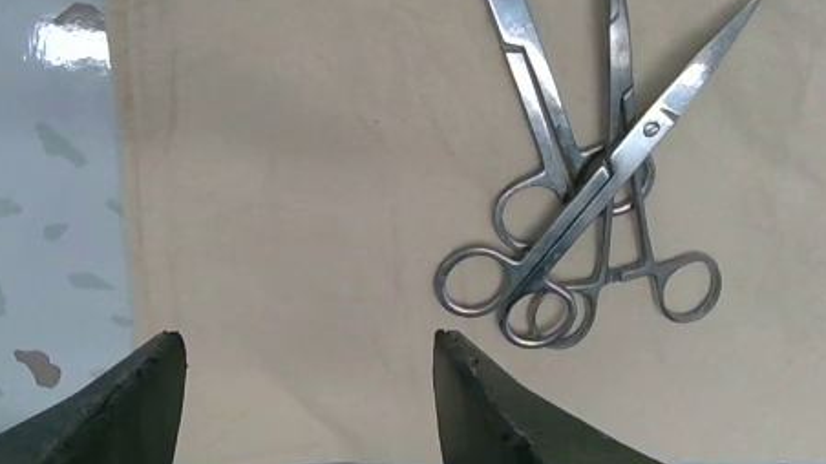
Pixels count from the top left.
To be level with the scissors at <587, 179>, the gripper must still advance 8.5 centimetres.
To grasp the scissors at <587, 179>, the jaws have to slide right.
